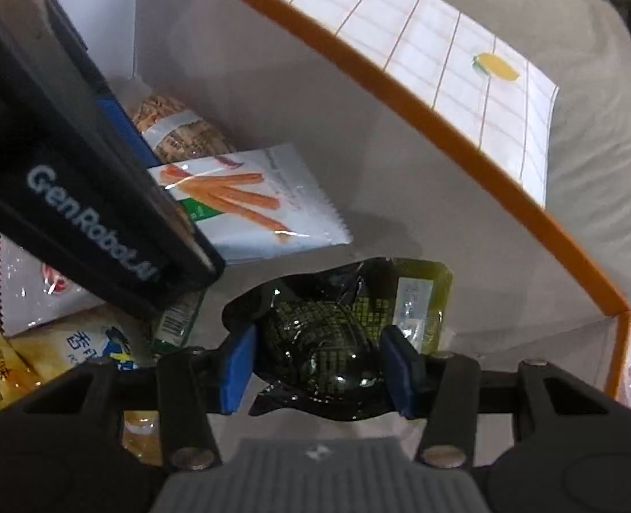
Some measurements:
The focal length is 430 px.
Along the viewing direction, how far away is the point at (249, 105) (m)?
0.207 m
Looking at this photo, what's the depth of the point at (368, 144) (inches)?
7.1 in
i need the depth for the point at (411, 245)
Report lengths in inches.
8.5 in
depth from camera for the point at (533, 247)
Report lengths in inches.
6.6 in
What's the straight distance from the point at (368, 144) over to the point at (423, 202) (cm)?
3.6 cm
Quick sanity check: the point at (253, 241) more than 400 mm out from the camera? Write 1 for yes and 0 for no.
0
